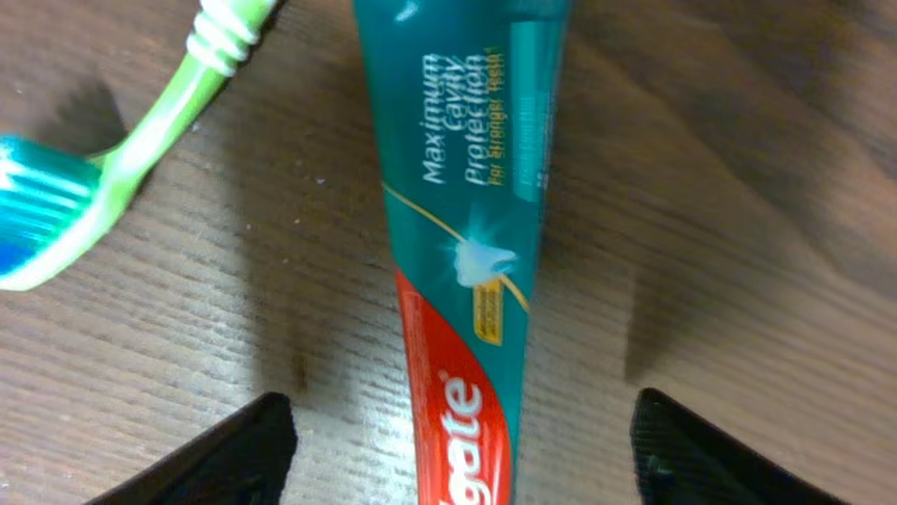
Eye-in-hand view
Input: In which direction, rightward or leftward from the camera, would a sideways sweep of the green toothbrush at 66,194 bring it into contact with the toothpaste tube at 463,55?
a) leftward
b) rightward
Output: b)
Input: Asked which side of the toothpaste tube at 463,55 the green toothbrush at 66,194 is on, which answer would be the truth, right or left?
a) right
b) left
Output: b)
